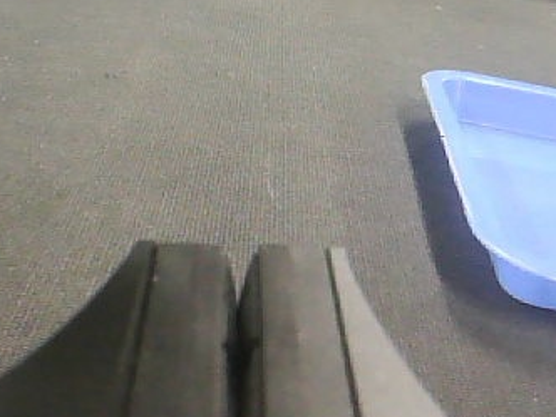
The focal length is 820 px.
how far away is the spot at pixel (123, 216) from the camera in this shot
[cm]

39.1 cm.

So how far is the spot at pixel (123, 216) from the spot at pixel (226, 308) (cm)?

30.3 cm.

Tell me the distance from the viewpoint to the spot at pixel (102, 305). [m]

0.094 m.

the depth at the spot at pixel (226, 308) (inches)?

3.8 in.

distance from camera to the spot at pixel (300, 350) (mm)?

91 mm.

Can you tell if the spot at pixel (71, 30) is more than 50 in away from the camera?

No.

